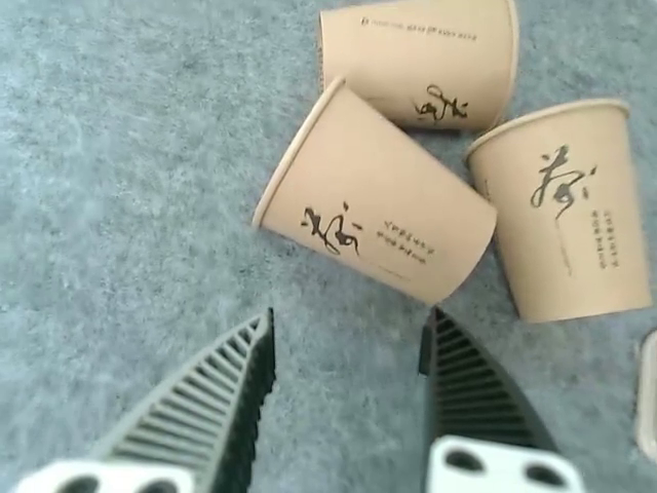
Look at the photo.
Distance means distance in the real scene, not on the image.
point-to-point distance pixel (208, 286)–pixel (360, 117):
10 centimeters
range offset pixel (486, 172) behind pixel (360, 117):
3 centimeters
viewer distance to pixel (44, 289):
19 centimeters
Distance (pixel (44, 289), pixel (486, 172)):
19 centimeters
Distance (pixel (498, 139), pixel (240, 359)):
14 centimeters
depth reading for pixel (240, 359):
10 centimeters
